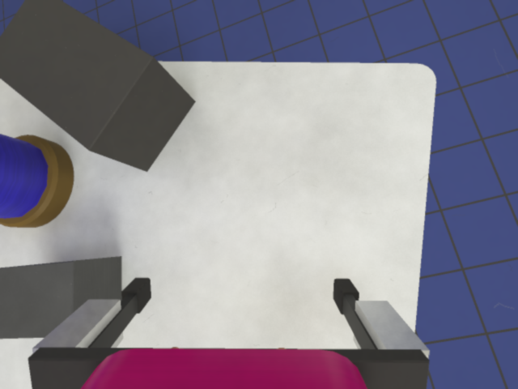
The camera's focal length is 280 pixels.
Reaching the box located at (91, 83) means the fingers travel 11 cm left, 12 cm up and 6 cm forward.
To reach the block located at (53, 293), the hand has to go left.
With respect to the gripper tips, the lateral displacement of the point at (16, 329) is 17 cm left.
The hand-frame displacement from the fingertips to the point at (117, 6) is 14 cm left, 23 cm up and 17 cm forward.
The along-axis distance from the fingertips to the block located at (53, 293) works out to 4 cm.
